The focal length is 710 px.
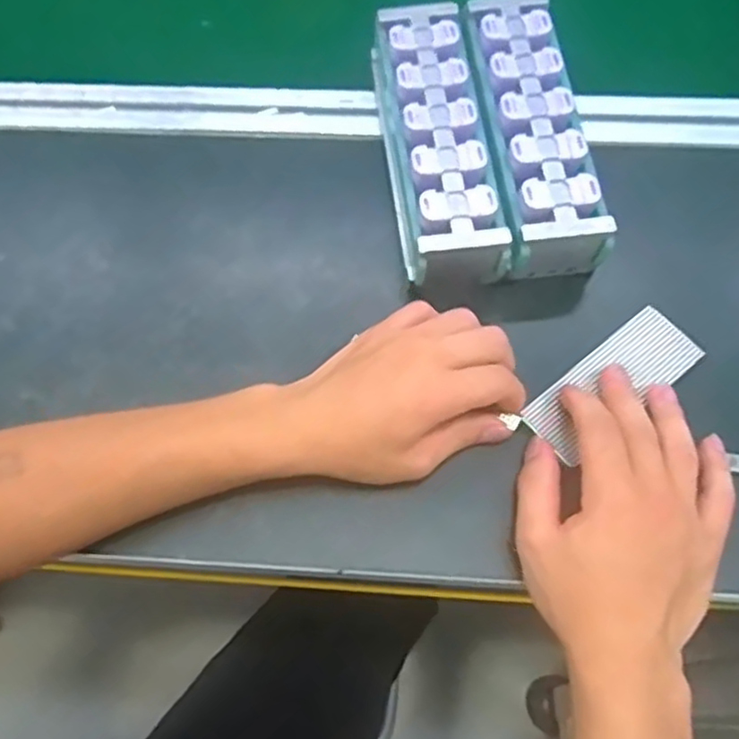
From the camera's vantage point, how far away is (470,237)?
41.5 centimetres

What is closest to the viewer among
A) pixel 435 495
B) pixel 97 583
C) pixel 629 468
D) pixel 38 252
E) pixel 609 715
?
pixel 609 715

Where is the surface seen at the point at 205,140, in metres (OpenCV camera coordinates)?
(-0.115, -0.160, 0.495)

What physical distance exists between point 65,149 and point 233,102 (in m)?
0.122

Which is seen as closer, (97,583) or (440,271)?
(440,271)

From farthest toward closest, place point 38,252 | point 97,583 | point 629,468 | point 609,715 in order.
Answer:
point 97,583 > point 38,252 > point 629,468 > point 609,715

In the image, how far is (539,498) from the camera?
14.60 inches

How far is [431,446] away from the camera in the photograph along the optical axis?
0.375 metres

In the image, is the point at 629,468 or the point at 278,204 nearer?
the point at 629,468

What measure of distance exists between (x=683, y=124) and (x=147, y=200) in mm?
372

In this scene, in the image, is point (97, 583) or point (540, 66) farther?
point (97, 583)

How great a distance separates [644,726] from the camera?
0.312 meters

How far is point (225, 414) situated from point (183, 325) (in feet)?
0.337

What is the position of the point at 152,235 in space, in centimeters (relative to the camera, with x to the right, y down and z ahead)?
(-14.3, -8.8, 46.0)

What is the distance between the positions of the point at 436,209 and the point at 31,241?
261 mm

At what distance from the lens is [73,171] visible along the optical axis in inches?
18.84

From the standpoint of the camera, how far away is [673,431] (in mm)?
386

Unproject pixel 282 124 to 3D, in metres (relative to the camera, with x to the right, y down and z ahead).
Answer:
(-0.062, -0.174, 0.508)

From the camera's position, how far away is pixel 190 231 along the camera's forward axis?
461 mm

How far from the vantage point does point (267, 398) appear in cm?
37.0

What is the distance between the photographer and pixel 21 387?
0.418 m

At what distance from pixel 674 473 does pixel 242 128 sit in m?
0.358

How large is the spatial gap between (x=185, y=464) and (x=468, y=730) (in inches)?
30.98
